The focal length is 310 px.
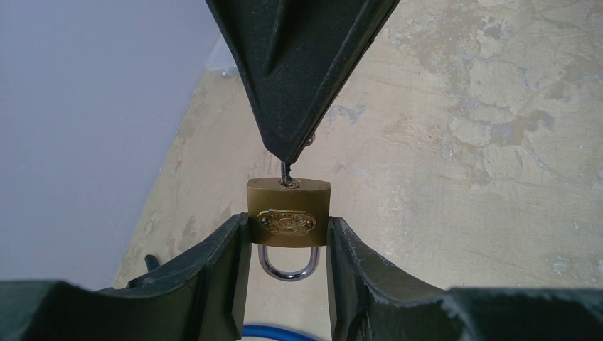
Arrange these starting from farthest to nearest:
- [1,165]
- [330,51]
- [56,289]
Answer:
[1,165]
[330,51]
[56,289]

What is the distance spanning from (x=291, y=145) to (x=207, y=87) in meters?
0.628

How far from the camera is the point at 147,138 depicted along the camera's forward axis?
2.080ft

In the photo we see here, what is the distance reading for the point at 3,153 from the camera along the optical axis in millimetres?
463

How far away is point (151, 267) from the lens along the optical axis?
0.480 meters

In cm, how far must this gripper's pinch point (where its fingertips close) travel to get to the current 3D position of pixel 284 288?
21.8

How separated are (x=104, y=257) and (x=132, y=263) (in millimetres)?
64

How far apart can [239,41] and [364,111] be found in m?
0.297

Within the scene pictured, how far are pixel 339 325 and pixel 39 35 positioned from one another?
666 mm

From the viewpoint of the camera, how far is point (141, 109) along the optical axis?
62.7 cm

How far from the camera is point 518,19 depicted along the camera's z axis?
0.313 metres

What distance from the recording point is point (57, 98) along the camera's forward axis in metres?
0.515

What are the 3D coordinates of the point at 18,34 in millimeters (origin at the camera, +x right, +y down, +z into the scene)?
(-455, -220, 480)

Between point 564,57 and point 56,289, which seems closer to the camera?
point 56,289

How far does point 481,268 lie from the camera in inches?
9.49

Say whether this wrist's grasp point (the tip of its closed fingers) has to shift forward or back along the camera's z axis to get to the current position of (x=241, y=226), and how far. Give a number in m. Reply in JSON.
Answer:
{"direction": "back", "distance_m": 0.027}

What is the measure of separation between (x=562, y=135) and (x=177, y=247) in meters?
0.505

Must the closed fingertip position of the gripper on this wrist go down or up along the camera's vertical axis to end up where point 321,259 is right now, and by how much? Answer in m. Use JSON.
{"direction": "down", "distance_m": 0.068}

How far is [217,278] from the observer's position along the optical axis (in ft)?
0.268

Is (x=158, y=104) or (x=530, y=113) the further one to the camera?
(x=158, y=104)

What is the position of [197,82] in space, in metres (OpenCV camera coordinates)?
(-0.259, -0.215, 0.725)

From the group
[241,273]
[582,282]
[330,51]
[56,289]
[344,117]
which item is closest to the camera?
[56,289]

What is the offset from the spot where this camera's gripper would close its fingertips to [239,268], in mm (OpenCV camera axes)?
(-15, 9, -41)

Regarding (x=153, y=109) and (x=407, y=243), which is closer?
(x=407, y=243)

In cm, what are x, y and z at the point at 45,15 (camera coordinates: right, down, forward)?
(-43.6, -26.4, 50.6)

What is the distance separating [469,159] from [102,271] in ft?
2.061

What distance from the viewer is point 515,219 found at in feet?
0.793
